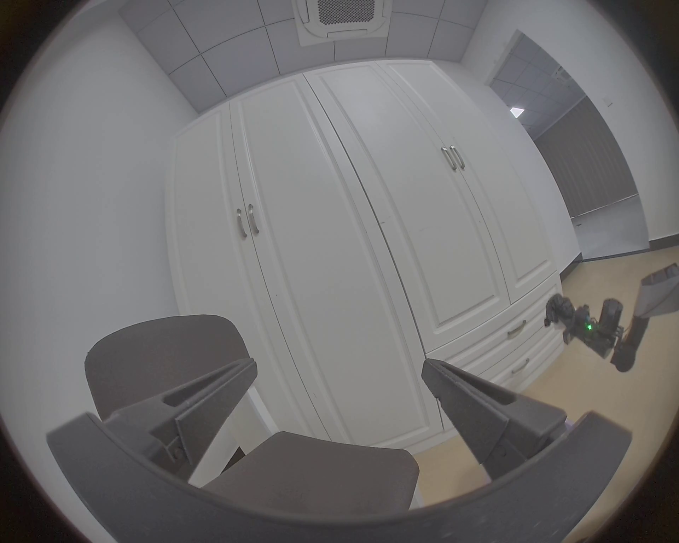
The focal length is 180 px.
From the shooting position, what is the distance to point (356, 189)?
22.28 inches

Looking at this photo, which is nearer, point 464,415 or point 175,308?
point 464,415

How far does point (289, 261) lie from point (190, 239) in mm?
421

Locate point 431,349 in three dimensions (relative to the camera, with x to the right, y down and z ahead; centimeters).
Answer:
(29.8, 24.6, 52.6)

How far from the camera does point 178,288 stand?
562mm

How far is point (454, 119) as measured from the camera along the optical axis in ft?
1.91

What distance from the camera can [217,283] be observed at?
1.828 ft

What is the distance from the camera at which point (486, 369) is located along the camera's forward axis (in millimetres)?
512

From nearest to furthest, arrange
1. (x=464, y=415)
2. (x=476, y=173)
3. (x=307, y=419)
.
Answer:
(x=464, y=415) → (x=307, y=419) → (x=476, y=173)

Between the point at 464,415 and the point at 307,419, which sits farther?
the point at 307,419

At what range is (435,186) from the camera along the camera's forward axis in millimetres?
562

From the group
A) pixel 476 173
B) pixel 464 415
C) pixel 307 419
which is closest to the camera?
pixel 464 415

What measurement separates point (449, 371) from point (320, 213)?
1.825 feet

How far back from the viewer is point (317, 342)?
537mm

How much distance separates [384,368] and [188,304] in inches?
28.46

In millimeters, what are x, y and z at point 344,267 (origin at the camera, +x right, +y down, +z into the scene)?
(16, -16, 550)

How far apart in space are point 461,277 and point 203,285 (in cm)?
88.9

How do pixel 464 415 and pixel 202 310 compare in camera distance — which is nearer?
pixel 464 415

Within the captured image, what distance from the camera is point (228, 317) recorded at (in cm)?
54.6

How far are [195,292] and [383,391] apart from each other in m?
0.73

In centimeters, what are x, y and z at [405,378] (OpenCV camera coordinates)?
(21.6, 34.3, 52.1)

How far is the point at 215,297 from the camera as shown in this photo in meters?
0.55

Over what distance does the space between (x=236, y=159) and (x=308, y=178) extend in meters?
0.32
